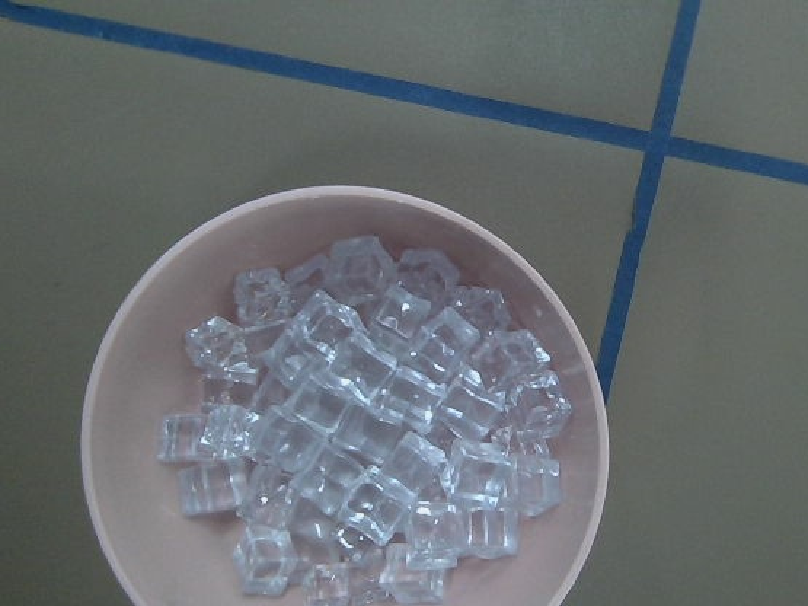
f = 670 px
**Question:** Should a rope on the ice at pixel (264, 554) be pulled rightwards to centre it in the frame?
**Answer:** yes

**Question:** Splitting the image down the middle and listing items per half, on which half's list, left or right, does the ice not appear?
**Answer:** right

